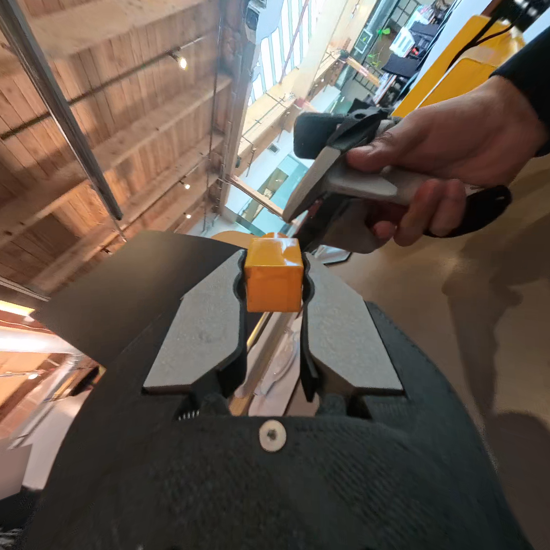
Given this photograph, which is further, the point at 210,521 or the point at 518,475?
the point at 518,475

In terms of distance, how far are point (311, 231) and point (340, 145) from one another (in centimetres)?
6.4

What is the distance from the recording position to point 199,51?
3537 millimetres

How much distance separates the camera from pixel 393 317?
0.252 metres

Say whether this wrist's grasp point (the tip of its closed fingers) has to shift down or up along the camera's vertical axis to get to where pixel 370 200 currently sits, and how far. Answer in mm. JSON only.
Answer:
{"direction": "up", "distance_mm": 51}

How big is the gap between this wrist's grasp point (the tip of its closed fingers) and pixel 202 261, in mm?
331

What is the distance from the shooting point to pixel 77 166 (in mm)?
2797

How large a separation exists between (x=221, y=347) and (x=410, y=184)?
0.601 ft

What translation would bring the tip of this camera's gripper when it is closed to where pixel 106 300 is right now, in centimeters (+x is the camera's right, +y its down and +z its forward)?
(-31.1, 6.2, 27.4)

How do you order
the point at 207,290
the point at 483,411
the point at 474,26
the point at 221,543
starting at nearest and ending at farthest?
the point at 221,543 < the point at 207,290 < the point at 483,411 < the point at 474,26

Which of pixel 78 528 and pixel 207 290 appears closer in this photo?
pixel 78 528

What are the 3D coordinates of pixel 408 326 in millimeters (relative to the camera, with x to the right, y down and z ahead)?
(130, 50, 225)

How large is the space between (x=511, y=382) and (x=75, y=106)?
3.746 m

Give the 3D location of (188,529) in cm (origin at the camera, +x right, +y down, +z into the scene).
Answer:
(-1.4, 4.2, 3.8)

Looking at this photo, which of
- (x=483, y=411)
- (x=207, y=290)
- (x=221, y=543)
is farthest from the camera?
(x=483, y=411)

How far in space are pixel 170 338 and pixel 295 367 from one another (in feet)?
1.137

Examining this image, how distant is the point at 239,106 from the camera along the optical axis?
15.161 ft

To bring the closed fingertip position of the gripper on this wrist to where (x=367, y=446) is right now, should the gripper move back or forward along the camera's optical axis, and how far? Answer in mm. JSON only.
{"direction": "back", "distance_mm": 104}

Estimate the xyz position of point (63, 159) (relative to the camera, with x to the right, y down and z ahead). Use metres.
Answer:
(-2.462, -1.343, 2.689)

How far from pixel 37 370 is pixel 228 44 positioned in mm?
6449

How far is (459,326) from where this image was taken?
6.98 inches

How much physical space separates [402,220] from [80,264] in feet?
15.251

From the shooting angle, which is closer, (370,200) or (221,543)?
(221,543)

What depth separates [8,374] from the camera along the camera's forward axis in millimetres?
3405

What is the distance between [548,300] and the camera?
137 millimetres

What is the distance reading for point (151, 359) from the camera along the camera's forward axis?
0.070 meters

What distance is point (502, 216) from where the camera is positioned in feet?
0.669
